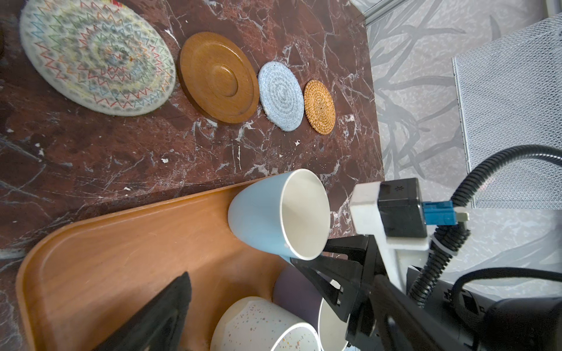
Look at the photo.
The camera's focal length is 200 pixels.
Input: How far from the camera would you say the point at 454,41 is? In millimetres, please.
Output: 548 millimetres
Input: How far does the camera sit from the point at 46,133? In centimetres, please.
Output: 15.6 centimetres
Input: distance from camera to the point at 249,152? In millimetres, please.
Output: 287 millimetres
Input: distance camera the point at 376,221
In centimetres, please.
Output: 14.4 centimetres
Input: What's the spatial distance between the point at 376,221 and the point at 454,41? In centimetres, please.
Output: 69.2 centimetres
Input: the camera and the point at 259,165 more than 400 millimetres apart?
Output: no
